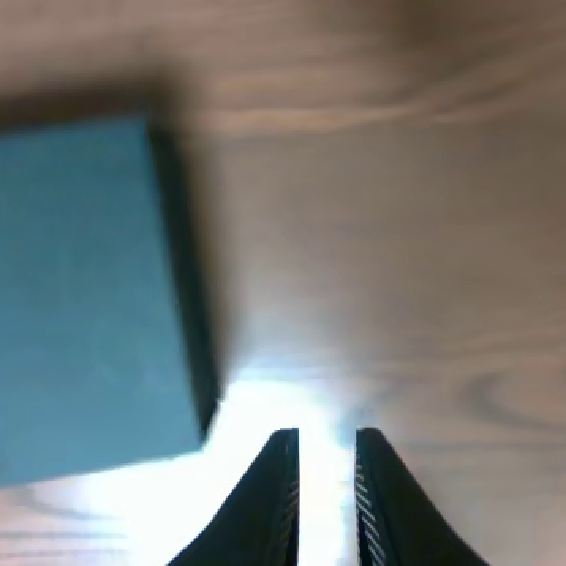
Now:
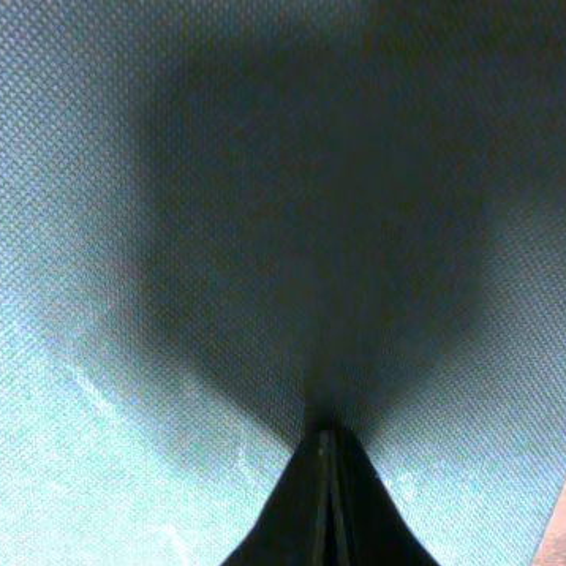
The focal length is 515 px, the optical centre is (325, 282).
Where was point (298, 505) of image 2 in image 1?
on the gripper
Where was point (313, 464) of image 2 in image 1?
on the gripper
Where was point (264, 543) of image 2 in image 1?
on the gripper
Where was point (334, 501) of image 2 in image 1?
on the gripper
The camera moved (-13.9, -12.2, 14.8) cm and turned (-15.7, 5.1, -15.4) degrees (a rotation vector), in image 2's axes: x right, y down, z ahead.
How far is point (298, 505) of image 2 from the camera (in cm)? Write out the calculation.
Match in image 1: it moves with the camera, so can't triangulate
Depth ~ 6.5 cm
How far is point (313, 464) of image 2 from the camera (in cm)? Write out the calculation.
Match in image 1: it moves with the camera, so can't triangulate
Depth ~ 7.6 cm
